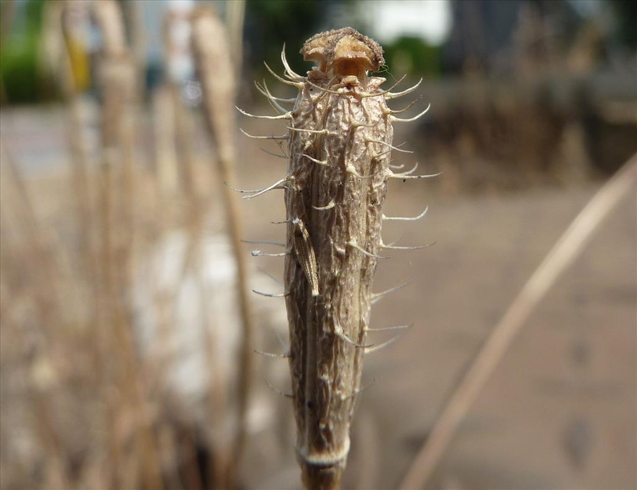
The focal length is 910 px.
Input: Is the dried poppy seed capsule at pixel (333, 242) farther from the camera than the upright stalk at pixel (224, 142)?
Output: No
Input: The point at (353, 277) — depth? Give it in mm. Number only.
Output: 47
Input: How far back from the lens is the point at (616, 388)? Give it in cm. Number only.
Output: 8.6
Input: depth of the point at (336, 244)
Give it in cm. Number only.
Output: 4.6
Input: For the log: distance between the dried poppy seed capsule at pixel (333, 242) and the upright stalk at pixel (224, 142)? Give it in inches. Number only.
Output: 1.0
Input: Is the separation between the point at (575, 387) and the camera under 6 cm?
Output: No
